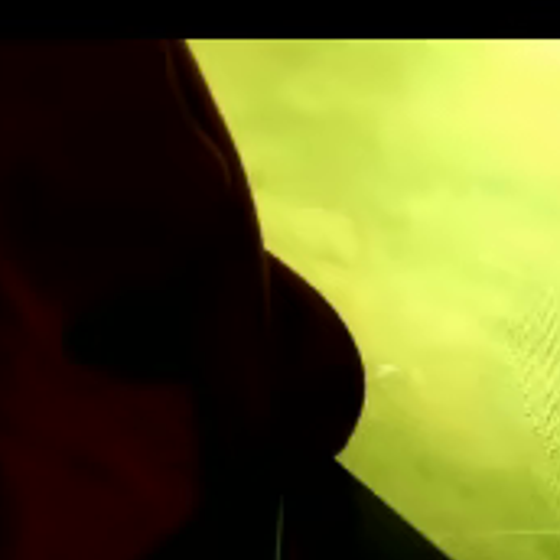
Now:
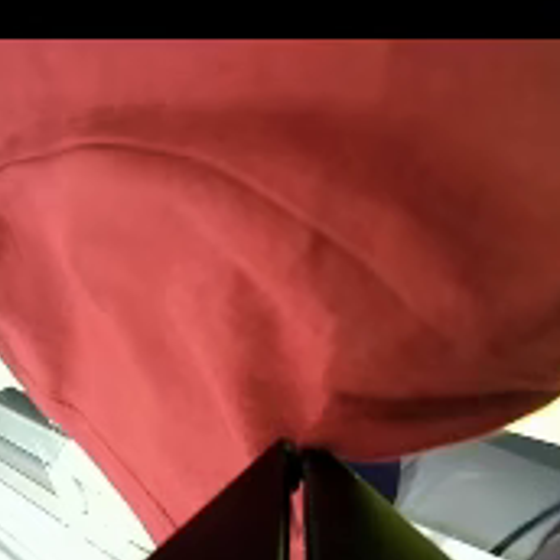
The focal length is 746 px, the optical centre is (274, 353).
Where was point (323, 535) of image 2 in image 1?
on the gripper
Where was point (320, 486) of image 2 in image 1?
on the gripper
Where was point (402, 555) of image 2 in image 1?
on the gripper
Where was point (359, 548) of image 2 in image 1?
on the gripper
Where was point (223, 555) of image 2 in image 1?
on the gripper
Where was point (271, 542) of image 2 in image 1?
on the gripper
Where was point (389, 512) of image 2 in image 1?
on the gripper
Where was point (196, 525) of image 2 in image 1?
on the gripper
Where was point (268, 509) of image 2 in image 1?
on the gripper
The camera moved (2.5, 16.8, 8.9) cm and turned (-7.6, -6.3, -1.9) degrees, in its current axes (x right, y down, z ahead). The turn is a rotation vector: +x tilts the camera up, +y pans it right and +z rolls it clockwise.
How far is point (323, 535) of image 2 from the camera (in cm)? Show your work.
Same point in image 1: it moves with the camera, so can't triangulate
Estimated depth ≈ 11.5 cm
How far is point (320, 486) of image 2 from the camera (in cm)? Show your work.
Same point in image 1: it moves with the camera, so can't triangulate
Estimated depth ≈ 13.4 cm
